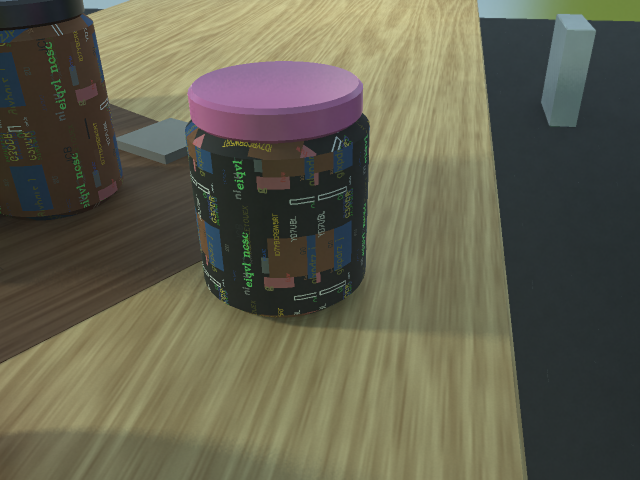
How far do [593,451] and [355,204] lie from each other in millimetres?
968

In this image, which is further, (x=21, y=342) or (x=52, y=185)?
(x=52, y=185)

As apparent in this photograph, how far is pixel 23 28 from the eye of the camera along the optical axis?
1.082 ft

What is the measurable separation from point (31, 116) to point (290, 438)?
0.244 m

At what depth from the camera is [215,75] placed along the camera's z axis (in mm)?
285

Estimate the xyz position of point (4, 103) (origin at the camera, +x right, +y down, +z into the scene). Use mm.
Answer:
(-179, -77, 340)

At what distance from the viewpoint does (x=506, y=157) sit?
7.087ft

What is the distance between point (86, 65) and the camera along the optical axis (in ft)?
1.185

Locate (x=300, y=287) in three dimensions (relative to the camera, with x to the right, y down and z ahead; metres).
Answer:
(-0.009, 0.022, 0.281)

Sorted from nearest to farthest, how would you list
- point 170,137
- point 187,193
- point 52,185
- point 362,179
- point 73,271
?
point 362,179
point 73,271
point 52,185
point 187,193
point 170,137

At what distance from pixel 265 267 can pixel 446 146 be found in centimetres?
26.2

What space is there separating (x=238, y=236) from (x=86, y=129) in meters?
0.162

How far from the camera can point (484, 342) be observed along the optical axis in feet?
0.912

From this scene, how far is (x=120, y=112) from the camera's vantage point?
57.0 centimetres

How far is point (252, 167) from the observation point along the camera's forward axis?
250 millimetres

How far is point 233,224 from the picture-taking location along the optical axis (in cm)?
26.7

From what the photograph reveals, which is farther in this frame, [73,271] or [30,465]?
[73,271]
